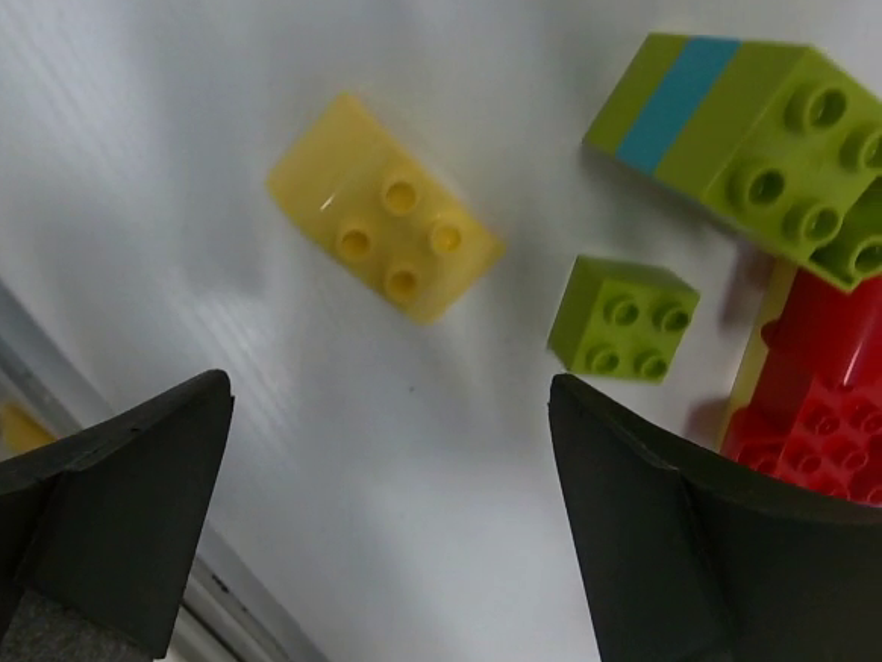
How far to go forward till I'm level with the yellow lego located at (385, 231)?
Answer:
About 0.028 m.
Relative to the hand, does the small lime lego located at (626, 317) fall on the left or right?
Answer:
Right.
Moving forward 0.014 m along where it's aimed, does the hand stay short of the small lime lego located at (626, 317)? Yes or no?
Answer:
Yes.
